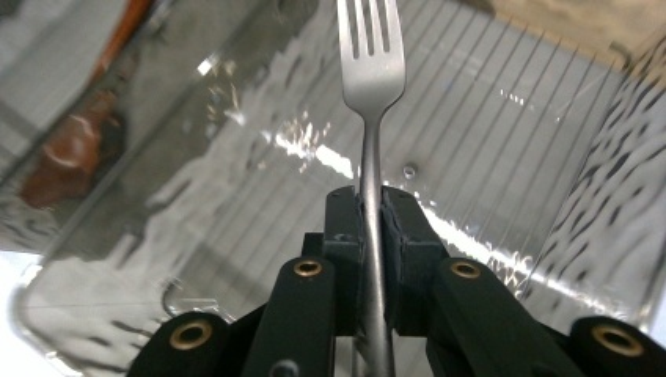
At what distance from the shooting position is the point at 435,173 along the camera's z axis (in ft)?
0.589

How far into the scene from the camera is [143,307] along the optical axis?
171 millimetres

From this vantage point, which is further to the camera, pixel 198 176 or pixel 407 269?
pixel 198 176

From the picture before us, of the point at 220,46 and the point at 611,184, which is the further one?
the point at 220,46

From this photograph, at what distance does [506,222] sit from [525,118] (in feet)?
0.196

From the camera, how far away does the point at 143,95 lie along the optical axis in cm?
20.9

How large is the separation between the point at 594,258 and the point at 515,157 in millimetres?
69

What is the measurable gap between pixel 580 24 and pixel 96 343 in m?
0.308

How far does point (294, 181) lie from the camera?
184mm

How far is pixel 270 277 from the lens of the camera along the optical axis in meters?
0.172

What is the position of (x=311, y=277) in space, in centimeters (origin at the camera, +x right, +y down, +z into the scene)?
(-0.4, 1.8, 6.8)

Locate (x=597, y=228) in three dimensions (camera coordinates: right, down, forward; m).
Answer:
(0.104, 0.016, 0.132)

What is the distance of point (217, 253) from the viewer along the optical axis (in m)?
0.177

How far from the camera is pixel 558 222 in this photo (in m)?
0.165

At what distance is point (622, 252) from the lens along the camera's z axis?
0.367 feet

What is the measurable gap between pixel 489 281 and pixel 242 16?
0.724ft

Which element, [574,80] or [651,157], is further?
[574,80]
